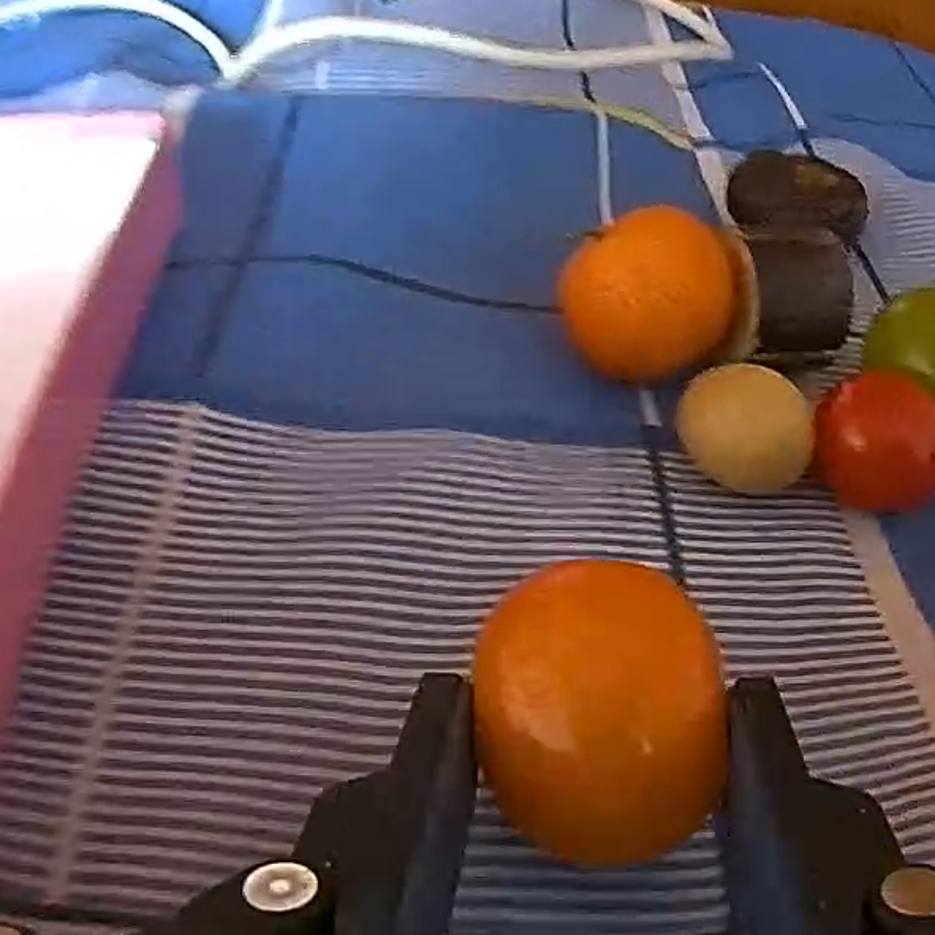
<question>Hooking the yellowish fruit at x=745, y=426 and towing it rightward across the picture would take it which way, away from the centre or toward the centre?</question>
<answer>away from the centre</answer>
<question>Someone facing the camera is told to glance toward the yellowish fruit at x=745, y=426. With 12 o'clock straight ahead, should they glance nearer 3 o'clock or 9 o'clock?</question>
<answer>9 o'clock</answer>
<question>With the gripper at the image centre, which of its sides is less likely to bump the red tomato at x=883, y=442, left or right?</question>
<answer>left</answer>
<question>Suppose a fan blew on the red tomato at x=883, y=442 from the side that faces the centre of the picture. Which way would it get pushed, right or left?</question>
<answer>right</answer>
